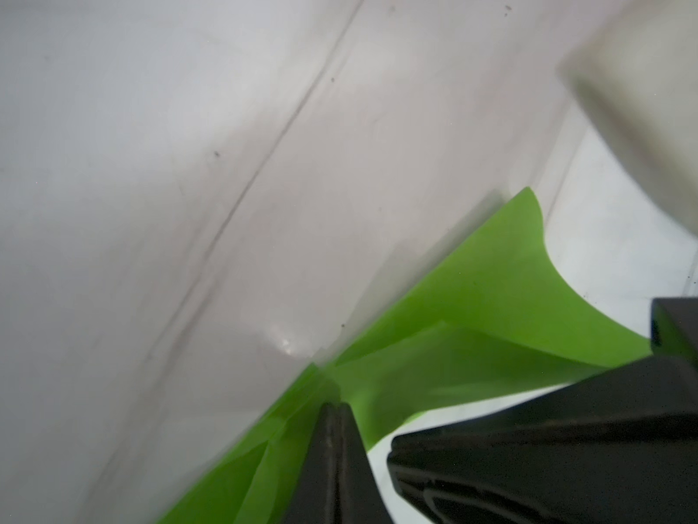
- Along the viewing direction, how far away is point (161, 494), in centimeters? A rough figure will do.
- Estimated at 8 cm.
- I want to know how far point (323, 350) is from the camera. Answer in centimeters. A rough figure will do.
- Its depth is about 9 cm.
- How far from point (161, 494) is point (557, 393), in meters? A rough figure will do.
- Around 0.11 m.
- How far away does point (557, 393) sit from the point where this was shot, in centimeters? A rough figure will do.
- I'd estimate 8 cm.
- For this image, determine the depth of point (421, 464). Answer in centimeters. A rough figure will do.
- 9 cm, roughly.
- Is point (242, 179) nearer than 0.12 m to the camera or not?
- Yes.
